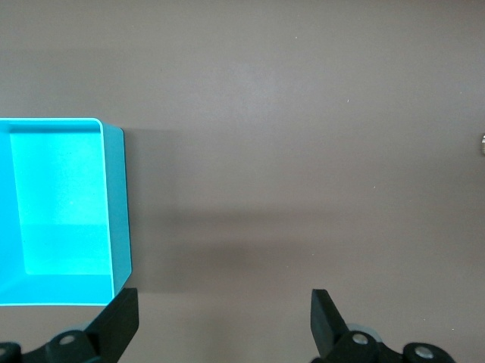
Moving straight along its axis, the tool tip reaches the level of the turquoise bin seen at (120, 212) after 368 mm.
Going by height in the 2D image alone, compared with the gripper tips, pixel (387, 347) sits lower.
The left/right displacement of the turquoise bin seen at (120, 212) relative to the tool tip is 218 mm to the left.
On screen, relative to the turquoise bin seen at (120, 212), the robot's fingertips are lower.
